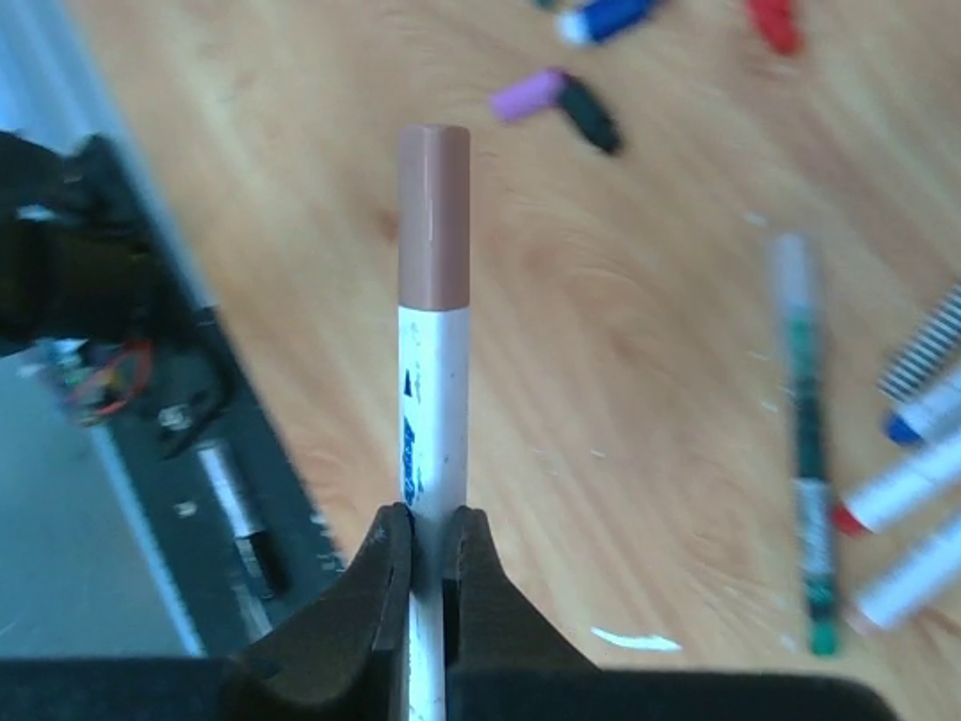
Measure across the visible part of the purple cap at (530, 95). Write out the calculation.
Real size ≈ 3.2 cm
Opposite edges: (494, 113), (564, 79)
Size in pixels = √((564 − 494)² + (113 − 79)²) = 78 px
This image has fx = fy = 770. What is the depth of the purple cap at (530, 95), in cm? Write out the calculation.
Distance from the camera = focal length × real size / size in pixels = 770 × 3.2 / 78 = 31.6 cm
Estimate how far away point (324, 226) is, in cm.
37.3
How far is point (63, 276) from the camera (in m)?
0.379
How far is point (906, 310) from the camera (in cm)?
24.3
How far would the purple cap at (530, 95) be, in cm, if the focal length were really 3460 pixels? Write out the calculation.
Distance from the camera = focal length × real size / size in pixels = 3460 × 3.2 / 78 = 141.9 cm
